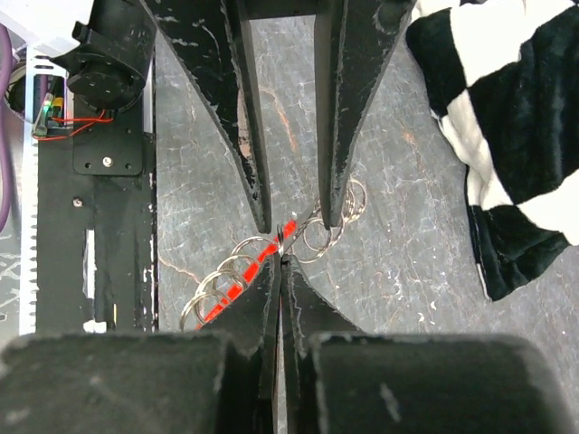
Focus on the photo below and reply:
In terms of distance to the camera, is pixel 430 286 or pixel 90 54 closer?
pixel 90 54

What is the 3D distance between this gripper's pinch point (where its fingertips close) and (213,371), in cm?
11.7

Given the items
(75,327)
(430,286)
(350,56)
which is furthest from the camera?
(430,286)

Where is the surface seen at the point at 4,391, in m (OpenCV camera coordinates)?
(-0.023, 0.014, 0.031)

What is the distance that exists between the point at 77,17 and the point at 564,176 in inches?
19.85

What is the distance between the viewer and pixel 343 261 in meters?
0.49

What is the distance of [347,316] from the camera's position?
0.49m

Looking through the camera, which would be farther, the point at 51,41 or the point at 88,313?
the point at 88,313

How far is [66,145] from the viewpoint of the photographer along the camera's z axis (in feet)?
1.34

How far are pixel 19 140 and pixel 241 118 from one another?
0.40 m

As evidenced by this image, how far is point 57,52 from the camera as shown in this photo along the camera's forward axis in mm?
299

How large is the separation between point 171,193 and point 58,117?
0.455 feet

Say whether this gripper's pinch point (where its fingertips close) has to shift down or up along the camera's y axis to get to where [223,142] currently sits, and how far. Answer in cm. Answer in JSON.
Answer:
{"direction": "up", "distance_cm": 10.6}

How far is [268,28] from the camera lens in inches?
19.62

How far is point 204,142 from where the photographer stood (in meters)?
0.46

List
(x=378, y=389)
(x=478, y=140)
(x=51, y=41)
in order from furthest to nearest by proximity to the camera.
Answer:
(x=478, y=140)
(x=51, y=41)
(x=378, y=389)

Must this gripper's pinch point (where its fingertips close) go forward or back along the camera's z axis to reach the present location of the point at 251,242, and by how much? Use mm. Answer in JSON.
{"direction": "forward", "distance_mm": 311}

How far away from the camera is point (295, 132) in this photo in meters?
0.49

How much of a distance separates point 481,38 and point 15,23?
1.529 ft

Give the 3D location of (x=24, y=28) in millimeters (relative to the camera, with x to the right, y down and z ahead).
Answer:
(-190, -135, 277)

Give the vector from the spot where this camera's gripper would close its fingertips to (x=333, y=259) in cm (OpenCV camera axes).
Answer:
(5.8, 3.6, 33.9)

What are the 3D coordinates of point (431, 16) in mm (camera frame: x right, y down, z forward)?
(188, -265, 517)

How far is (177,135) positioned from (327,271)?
24.2 centimetres

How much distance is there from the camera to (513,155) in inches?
17.91

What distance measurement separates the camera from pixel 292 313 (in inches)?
3.60

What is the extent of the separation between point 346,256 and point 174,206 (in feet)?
0.71
